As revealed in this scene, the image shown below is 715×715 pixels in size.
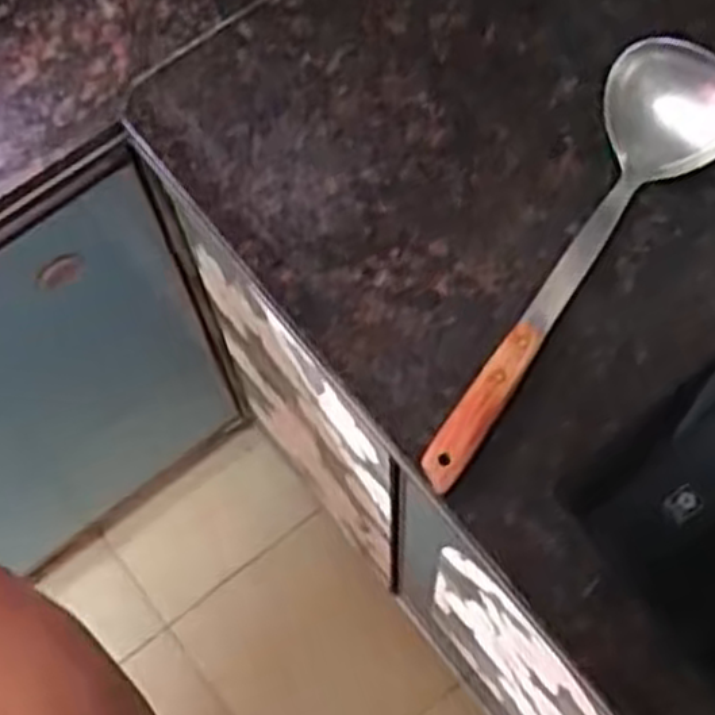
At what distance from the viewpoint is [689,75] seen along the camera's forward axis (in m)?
0.710

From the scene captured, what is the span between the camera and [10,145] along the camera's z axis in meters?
0.773

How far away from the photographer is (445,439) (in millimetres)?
658

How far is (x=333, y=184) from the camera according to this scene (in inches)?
29.44

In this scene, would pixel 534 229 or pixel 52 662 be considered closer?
pixel 52 662

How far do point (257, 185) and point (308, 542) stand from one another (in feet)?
2.577

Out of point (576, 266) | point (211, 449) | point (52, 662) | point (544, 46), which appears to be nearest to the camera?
point (52, 662)

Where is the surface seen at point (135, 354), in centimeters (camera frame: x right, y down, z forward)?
(-32.2, -0.3, 155.8)

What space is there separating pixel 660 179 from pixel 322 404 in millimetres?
335

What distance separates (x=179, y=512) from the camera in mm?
1450

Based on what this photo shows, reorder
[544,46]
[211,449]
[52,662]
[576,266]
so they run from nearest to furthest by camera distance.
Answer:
[52,662]
[576,266]
[544,46]
[211,449]

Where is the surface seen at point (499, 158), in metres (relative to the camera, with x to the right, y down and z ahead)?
(0.099, -0.138, 0.761)

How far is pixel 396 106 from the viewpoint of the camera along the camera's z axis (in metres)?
0.773

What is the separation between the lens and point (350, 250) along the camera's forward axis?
29.09 inches

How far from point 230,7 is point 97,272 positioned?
0.766m

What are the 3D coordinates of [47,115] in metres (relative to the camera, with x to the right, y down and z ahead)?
(-0.222, -0.173, 0.780)

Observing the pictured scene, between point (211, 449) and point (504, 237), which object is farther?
point (211, 449)

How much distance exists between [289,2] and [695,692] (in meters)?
0.553

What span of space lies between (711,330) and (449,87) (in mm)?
253

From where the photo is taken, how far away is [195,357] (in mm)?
1561

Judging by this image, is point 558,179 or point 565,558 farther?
point 558,179

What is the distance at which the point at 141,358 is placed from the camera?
1.562 metres

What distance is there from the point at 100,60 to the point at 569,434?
43.3cm
